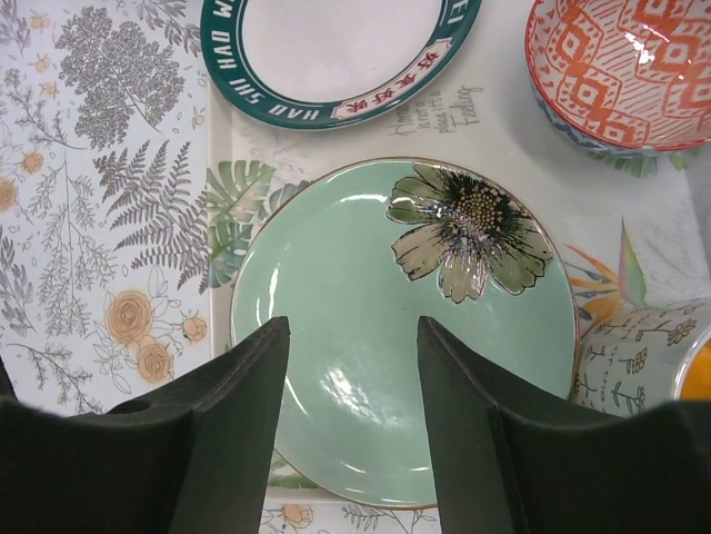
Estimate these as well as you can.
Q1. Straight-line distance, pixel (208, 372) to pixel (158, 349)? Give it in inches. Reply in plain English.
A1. It comes to 9.8 inches.

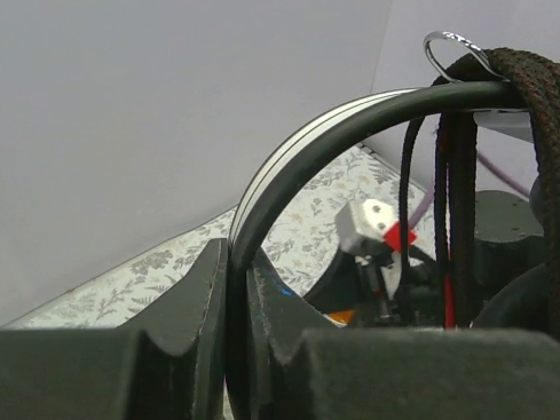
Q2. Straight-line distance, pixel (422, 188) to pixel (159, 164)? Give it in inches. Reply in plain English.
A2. It comes to 22.6 inches.

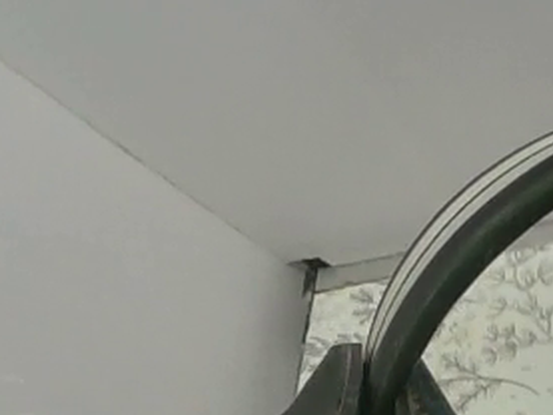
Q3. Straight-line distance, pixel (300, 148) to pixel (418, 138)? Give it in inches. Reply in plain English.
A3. It comes to 3.3 inches.

